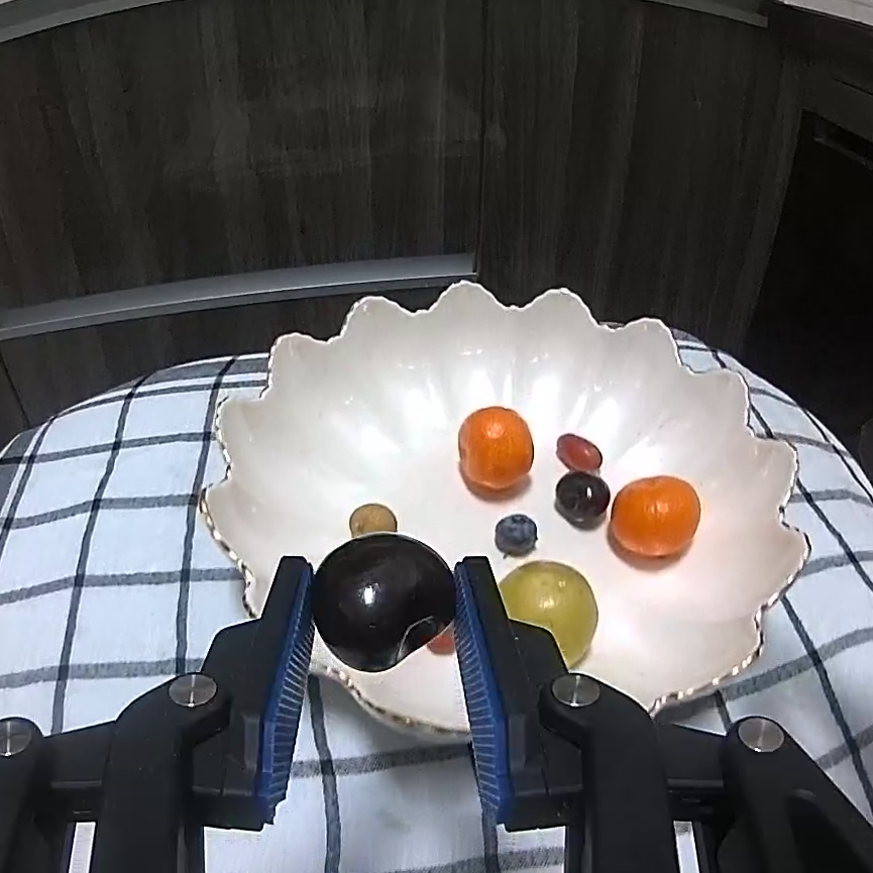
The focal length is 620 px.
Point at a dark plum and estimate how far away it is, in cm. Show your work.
Position in the image: (380, 599)
Edge pixels: (320, 637), (440, 556)
Size in the image = √((440 - 320)² + (637 - 556)²) = 145 px
True size ≈ 2.8 cm
Distance = focal length × true size / size in the image = 620 × 2.8 / 145 = 12.0 cm
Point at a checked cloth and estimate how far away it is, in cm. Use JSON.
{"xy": [88, 499], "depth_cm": 33.5}
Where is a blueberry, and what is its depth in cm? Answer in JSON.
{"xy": [517, 534], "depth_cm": 29.5}
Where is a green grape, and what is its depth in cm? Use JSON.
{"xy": [549, 607], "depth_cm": 23.1}
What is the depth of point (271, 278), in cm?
66.3
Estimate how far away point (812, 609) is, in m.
0.259
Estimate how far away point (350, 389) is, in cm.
36.1
